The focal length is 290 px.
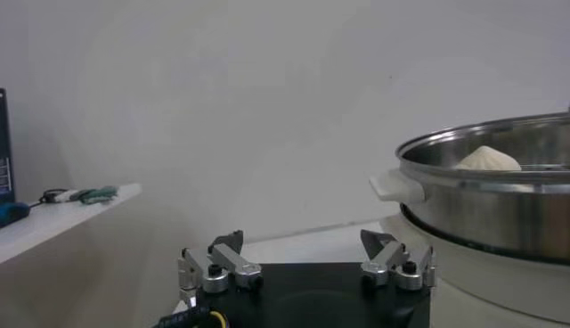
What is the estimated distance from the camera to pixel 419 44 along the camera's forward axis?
0.62 m

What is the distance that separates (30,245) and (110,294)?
509 millimetres

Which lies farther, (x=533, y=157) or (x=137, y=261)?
(x=137, y=261)

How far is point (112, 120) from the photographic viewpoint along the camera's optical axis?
68.0 cm

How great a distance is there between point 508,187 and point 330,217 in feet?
1.65

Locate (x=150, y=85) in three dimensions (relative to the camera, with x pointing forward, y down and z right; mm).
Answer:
(661, -185, -311)

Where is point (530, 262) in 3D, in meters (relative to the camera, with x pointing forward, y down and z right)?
(0.226, 0.074, 0.189)

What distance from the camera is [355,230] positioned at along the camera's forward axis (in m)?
0.68

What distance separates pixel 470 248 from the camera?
25.9 cm

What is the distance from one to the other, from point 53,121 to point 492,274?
2.868ft

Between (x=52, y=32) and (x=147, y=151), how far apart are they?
33.0 cm

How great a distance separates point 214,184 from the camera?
0.70m

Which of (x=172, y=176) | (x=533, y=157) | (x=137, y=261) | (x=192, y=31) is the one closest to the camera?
(x=533, y=157)

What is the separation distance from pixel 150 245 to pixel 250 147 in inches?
14.47

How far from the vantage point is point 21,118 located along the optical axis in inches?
27.00

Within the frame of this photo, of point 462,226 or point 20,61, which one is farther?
point 20,61

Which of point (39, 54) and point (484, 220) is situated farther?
point (39, 54)

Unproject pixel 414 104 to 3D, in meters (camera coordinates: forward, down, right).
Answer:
(0.650, -0.138, 0.283)

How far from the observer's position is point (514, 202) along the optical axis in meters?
0.23

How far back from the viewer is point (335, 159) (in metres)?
0.68

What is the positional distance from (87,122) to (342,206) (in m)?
0.64

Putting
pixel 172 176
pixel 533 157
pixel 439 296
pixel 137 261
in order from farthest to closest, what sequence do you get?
pixel 137 261 > pixel 172 176 > pixel 533 157 > pixel 439 296

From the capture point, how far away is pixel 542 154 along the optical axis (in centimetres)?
41.3
